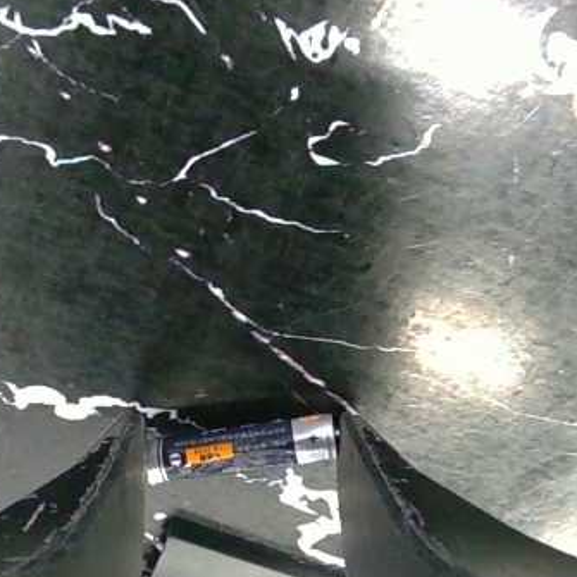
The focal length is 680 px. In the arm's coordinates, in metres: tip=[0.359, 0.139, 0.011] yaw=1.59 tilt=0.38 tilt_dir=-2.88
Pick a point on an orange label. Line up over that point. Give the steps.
Orange label: pixel (198, 455)
Where the gripper would land: (248, 437)
Error right in the image ≈ -0.011 m
Error up in the image ≈ -0.003 m
Image right, in the arm's axes = (cos(yaw), sin(yaw)) = (cos(1.59), sin(1.59)) = (-0.019, 1.000)
Image up, in the arm's axes = (-sin(yaw), cos(yaw)) = (-1.000, -0.019)
Move = error right · image right + error up · image up = -0.011 · (-0.019, 1.000) + (-0.003) · (-1.000, -0.019) = (0.003, -0.011) m
Target = tip + move = (0.359, 0.139) + (0.003, -0.011) = (0.362, 0.128) m
Distance to move = √(0.003² + (-0.011)²) = 0.011 m
Lined up before the move (within 0.02 m)? 0.011 < 0.02, so yes
